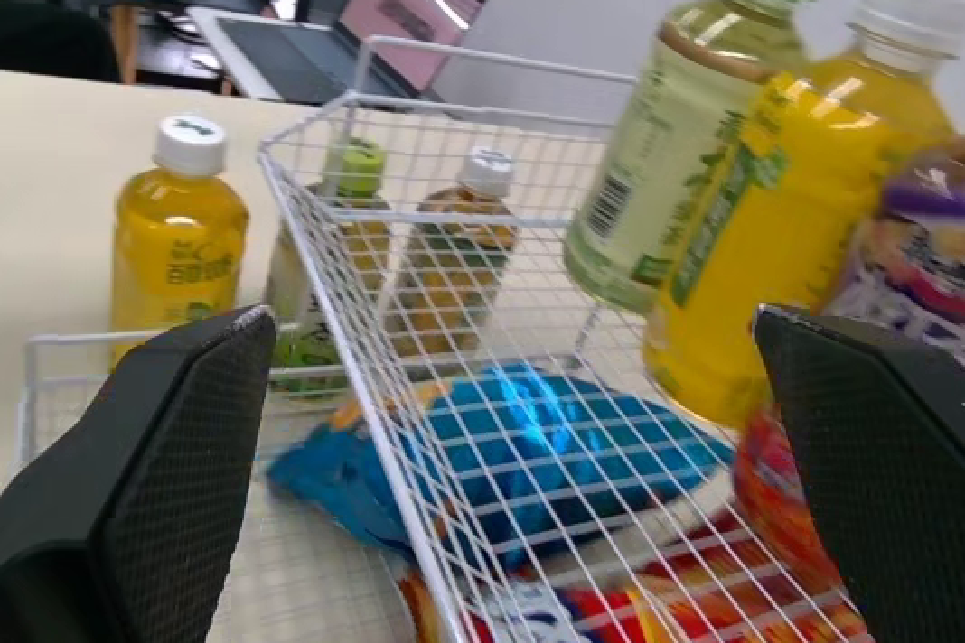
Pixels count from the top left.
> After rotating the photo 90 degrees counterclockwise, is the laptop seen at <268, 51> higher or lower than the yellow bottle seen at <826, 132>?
lower
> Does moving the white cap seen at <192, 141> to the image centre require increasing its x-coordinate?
yes
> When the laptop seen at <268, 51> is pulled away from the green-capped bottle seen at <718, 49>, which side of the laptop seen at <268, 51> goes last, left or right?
right
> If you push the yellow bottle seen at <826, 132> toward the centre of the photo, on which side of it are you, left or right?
right
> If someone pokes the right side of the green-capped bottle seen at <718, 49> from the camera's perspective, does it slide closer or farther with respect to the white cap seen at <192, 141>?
closer
